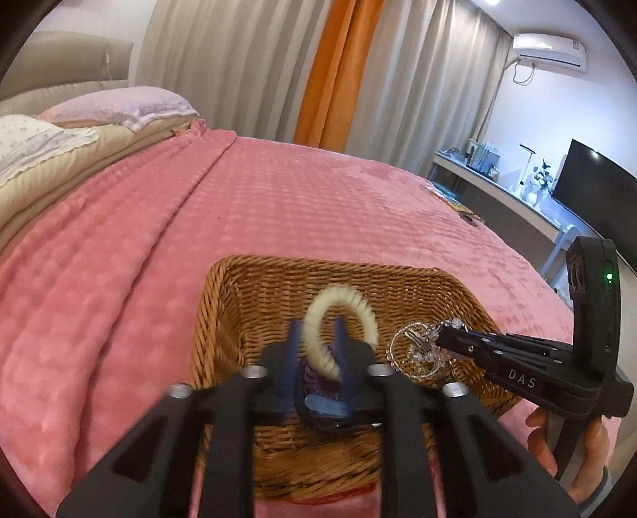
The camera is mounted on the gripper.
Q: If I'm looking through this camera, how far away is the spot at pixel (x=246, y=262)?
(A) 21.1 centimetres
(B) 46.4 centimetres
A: (A) 21.1 centimetres
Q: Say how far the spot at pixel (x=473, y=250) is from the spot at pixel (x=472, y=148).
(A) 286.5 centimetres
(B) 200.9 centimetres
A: (B) 200.9 centimetres
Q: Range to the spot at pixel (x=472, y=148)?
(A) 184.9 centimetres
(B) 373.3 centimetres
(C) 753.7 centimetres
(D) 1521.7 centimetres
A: (A) 184.9 centimetres
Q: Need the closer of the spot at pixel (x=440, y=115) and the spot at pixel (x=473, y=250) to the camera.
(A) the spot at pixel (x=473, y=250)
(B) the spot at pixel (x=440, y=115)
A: (A) the spot at pixel (x=473, y=250)
